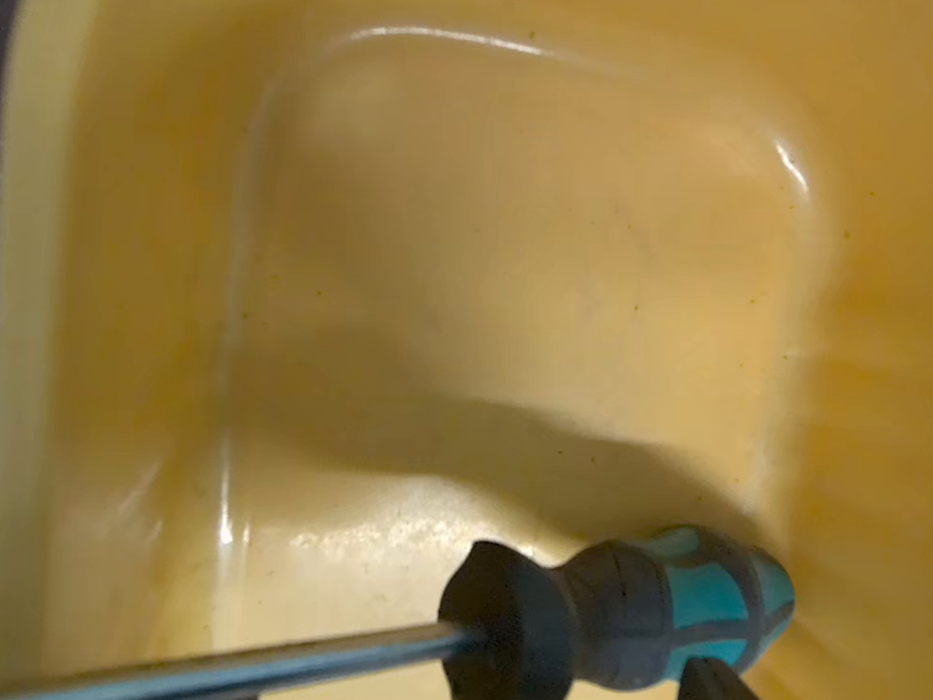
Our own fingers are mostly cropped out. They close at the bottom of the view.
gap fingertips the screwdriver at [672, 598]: 0.048m
